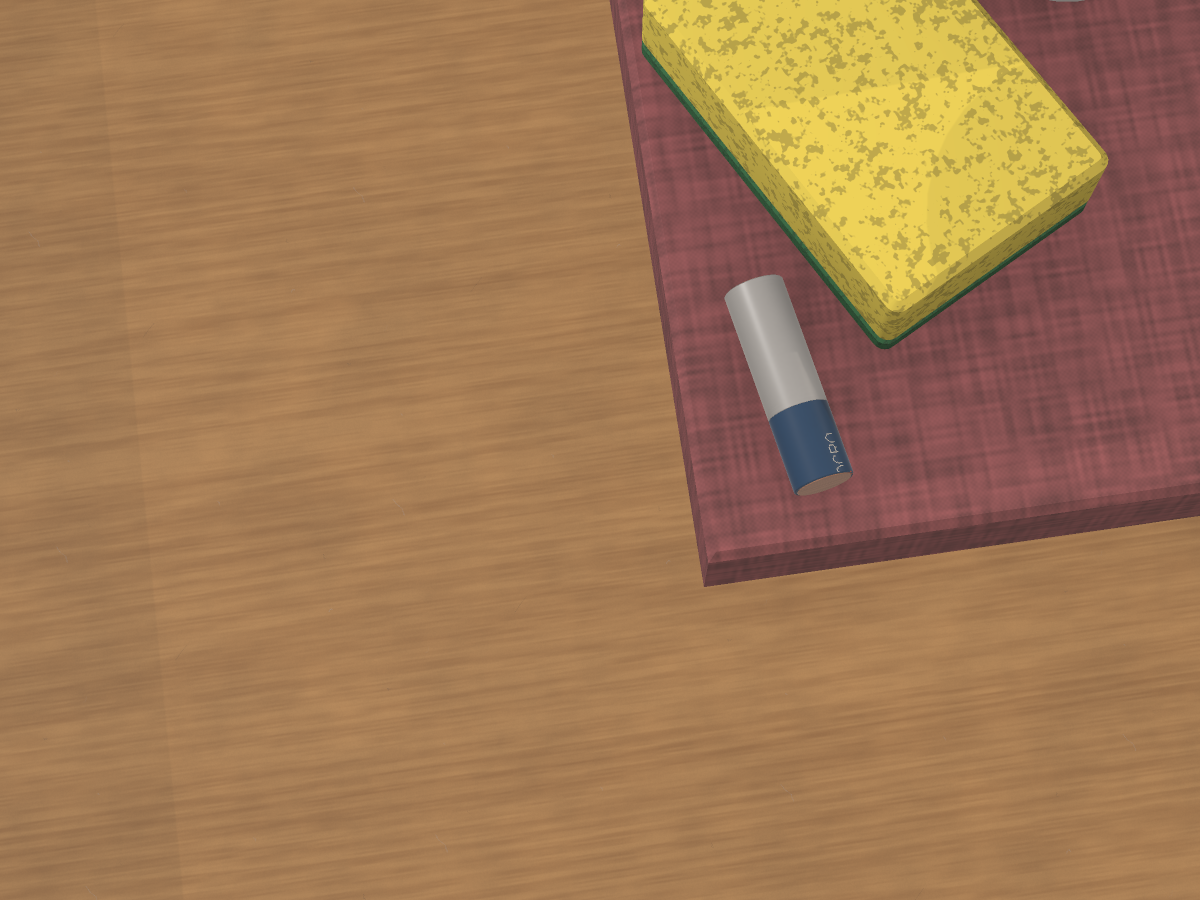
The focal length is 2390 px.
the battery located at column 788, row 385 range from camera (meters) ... 0.54
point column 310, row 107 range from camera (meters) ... 1.49
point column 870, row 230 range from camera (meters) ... 0.54
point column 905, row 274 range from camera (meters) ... 0.53
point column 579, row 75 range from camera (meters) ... 1.50
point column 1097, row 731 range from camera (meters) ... 1.39
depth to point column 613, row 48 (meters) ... 1.51
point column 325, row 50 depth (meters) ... 1.51
